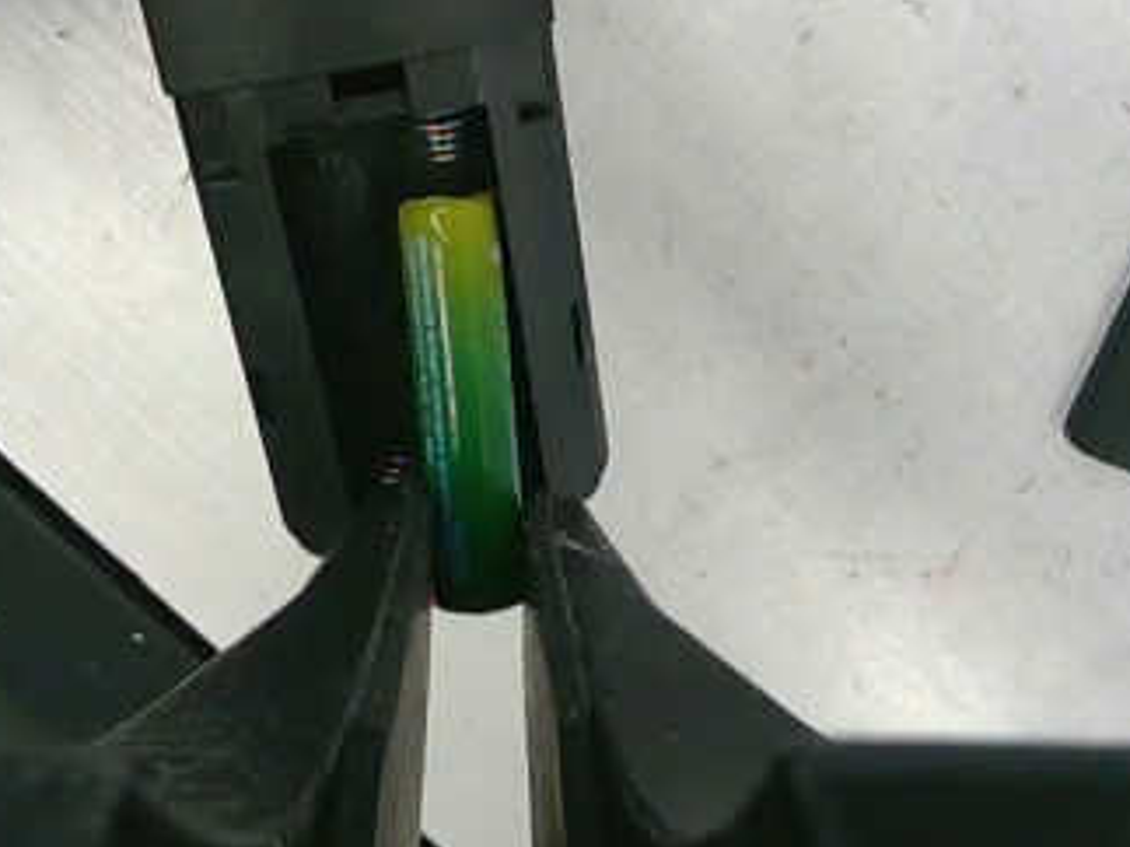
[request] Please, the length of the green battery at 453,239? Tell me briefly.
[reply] Measured along its longest side, the green battery at 453,239 is about 43 millimetres.
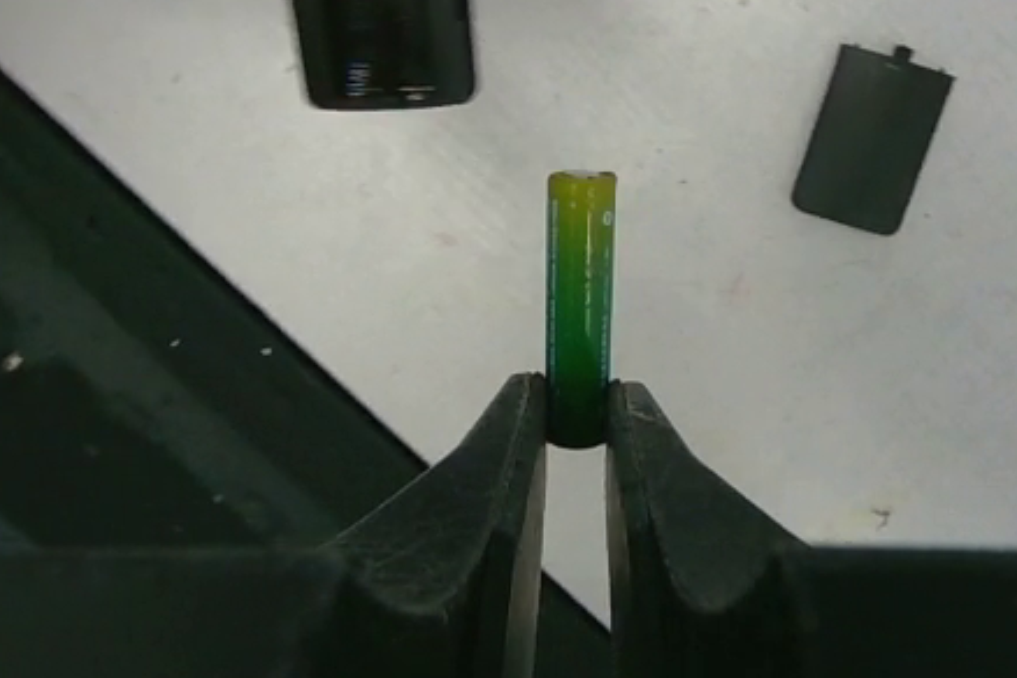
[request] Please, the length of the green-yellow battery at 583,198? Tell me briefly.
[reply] Measured along its longest side, the green-yellow battery at 583,198 is about 42 millimetres.
